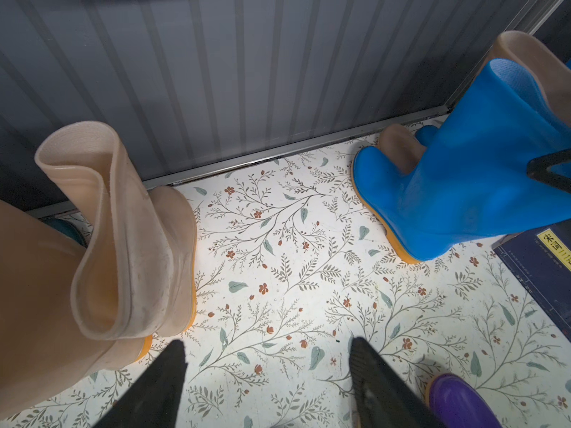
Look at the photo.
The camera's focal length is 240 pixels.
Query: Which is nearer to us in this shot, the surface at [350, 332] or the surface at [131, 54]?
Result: The surface at [131, 54]
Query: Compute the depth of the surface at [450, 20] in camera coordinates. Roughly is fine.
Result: 468 millimeters
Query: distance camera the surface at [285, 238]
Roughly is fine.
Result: 450 millimeters
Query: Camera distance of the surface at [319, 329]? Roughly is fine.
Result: 391 millimeters
